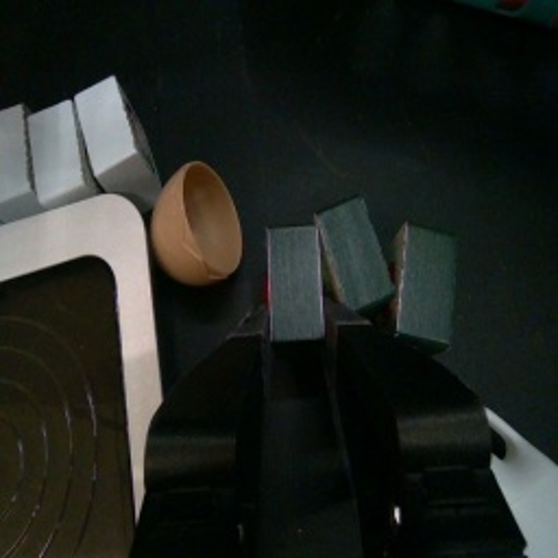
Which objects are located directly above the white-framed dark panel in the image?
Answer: The white blocks are directly above the panel.
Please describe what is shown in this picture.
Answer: A black gripper is positioned at one of three dark grey-green blocks on a black surface, with a tan eggshell-shaped cup, several white blocks and a white-framed dark panel nearby.
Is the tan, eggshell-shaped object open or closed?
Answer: It is open, with its hollow interior visible.
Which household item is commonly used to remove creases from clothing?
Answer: A clothes iron
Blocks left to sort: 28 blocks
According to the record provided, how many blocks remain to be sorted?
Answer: 28 blocks
How far into the scene is the black table located at 434,110, counting from the camera? (Unit: m) Reply in plain English.
Answer: 0.167m, roughly.
